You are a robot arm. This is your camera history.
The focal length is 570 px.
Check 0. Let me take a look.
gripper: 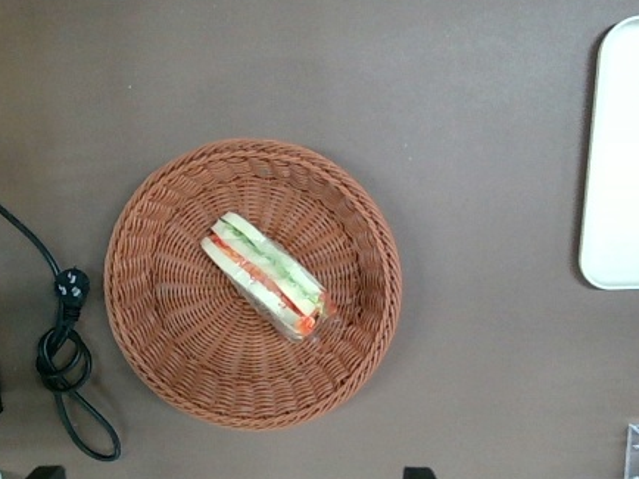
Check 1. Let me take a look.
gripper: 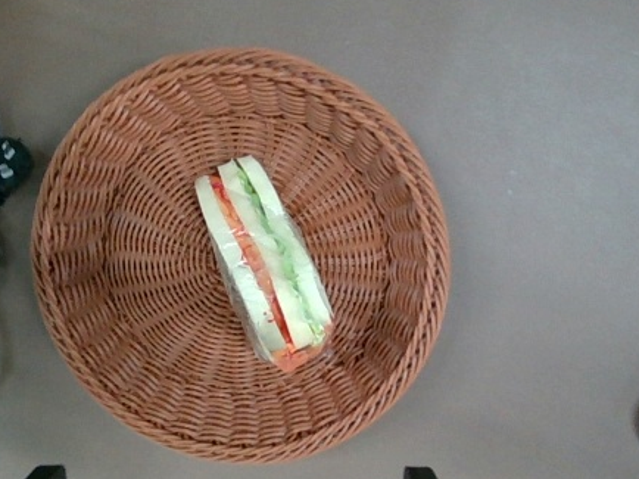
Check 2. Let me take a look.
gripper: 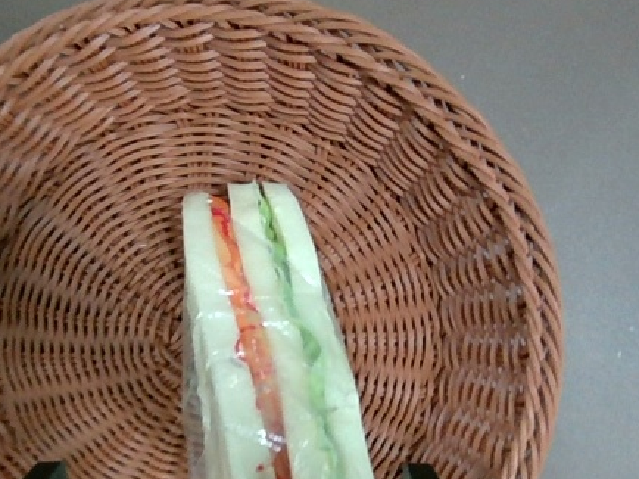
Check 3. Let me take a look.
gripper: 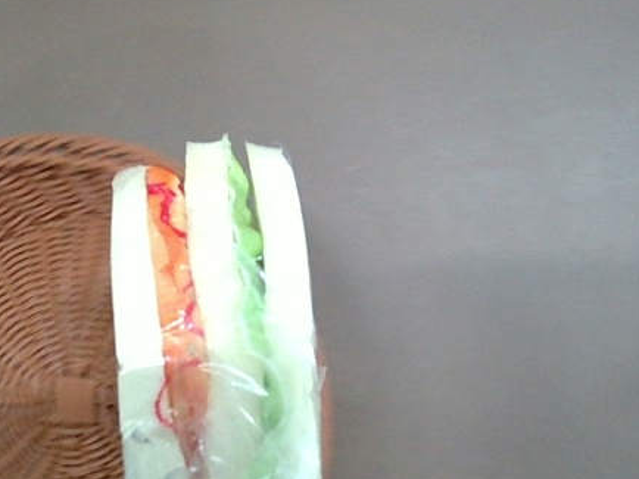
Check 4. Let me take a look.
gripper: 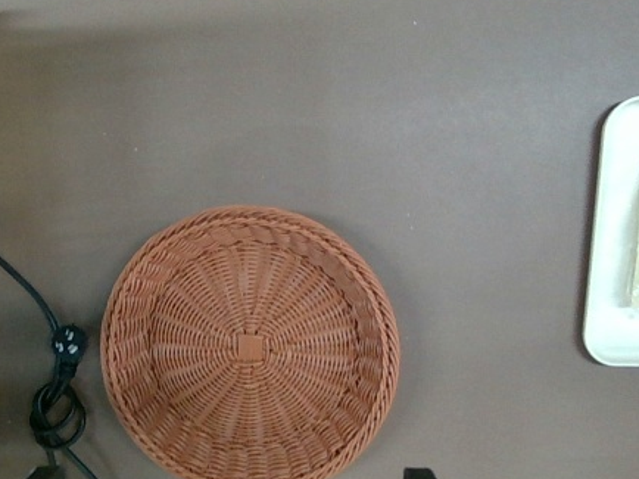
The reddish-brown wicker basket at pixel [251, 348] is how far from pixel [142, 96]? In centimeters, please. 27.9 centimetres
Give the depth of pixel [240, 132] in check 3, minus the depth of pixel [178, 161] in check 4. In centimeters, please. -24.0 centimetres
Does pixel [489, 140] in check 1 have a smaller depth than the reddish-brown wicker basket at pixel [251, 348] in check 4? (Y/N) Y
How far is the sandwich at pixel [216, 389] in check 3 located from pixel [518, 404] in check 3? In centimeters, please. 25.5 centimetres
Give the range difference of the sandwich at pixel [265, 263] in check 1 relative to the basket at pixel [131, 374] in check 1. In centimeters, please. -8.1 centimetres
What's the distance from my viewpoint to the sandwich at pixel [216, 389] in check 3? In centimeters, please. 11.6 centimetres
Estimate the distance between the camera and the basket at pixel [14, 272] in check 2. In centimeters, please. 26.0 centimetres
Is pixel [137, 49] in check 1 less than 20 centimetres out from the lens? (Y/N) N
